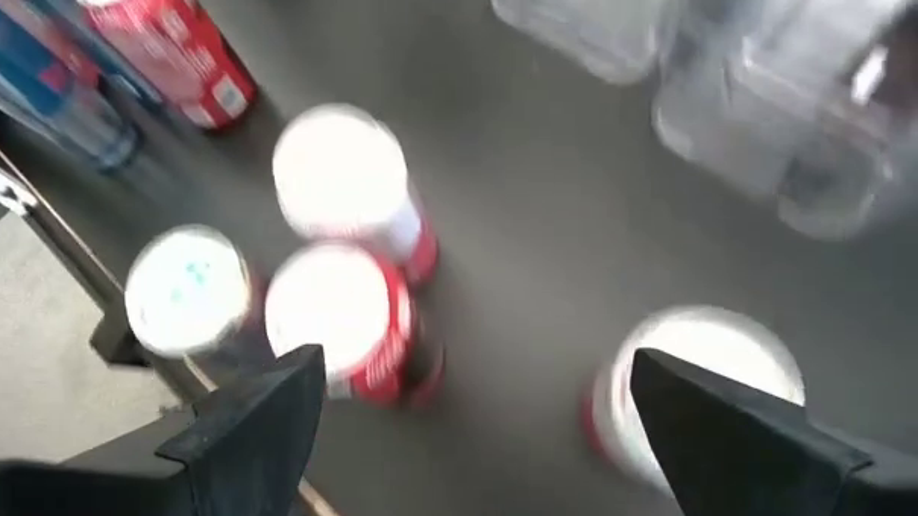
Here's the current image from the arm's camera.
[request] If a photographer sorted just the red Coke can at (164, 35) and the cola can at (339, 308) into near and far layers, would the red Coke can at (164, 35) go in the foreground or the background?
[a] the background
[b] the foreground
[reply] a
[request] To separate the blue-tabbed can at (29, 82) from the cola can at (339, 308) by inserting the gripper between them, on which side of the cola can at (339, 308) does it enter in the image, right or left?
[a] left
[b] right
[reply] a
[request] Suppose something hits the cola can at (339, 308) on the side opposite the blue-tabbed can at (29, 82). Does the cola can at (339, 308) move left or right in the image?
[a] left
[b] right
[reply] a
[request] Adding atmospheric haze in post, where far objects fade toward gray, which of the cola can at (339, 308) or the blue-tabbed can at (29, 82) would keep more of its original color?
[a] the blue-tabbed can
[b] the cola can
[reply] b
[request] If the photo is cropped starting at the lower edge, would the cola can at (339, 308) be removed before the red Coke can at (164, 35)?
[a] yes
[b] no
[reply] a
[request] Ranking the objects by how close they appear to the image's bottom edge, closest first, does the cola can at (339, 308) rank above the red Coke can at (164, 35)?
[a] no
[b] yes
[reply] b
